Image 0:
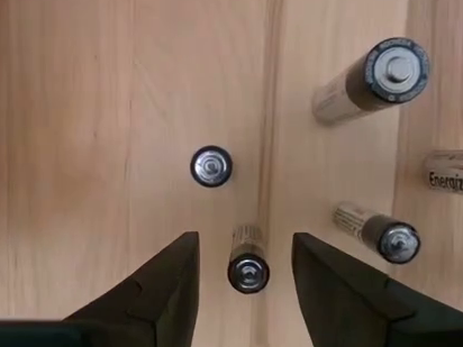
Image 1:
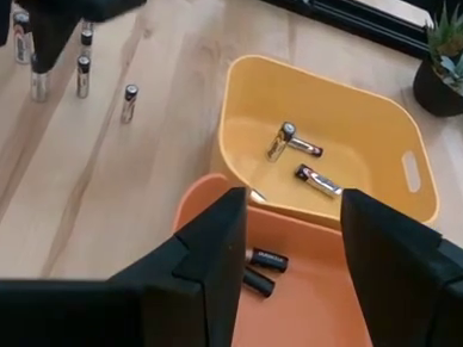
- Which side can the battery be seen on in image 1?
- left
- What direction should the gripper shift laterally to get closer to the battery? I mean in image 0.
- right
